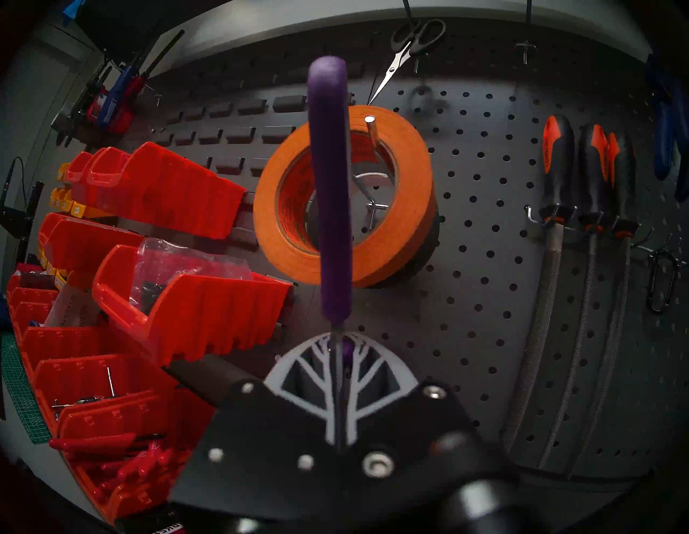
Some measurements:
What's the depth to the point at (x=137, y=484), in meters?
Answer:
About 0.146 m.
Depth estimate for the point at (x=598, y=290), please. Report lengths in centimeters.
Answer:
About 19.1 cm.
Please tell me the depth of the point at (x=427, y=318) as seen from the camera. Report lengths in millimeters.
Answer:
About 246 mm.
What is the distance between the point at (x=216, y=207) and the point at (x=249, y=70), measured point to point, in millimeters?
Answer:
About 279 mm.
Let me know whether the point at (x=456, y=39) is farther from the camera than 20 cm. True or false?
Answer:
True.
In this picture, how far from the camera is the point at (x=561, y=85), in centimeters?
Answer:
About 22.6 cm.
